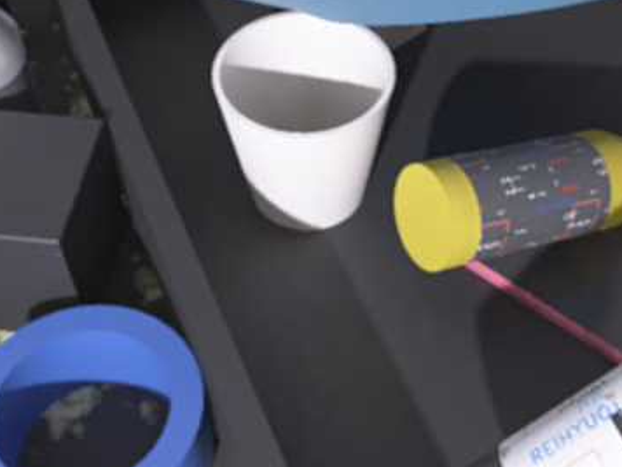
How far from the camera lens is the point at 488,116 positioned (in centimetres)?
61.5

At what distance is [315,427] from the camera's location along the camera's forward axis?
1.630 ft

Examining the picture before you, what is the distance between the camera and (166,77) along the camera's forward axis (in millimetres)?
640

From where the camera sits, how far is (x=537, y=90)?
0.63 meters

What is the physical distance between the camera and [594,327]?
51.5 centimetres
